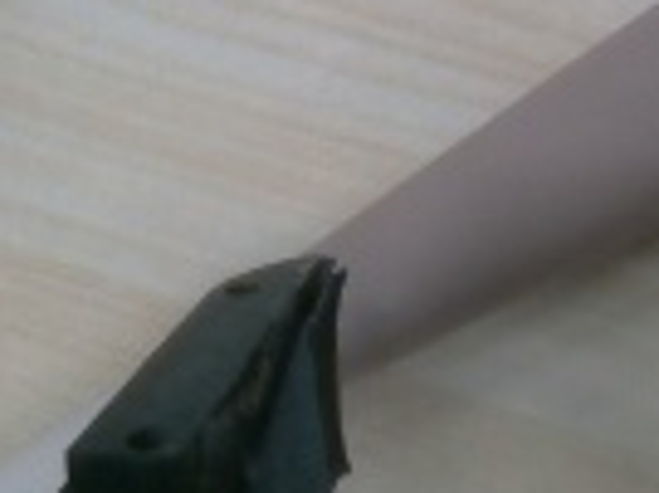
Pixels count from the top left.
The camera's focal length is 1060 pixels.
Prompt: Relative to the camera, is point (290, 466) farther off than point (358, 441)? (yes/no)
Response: No.

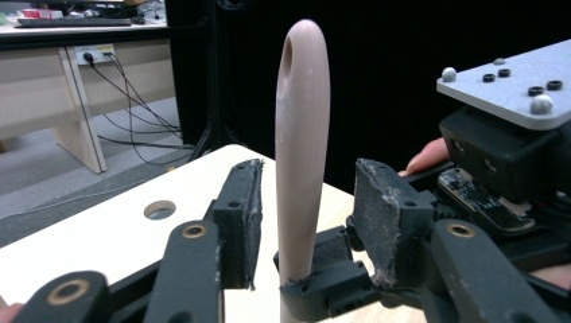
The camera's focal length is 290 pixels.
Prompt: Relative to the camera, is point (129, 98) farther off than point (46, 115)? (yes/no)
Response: Yes.

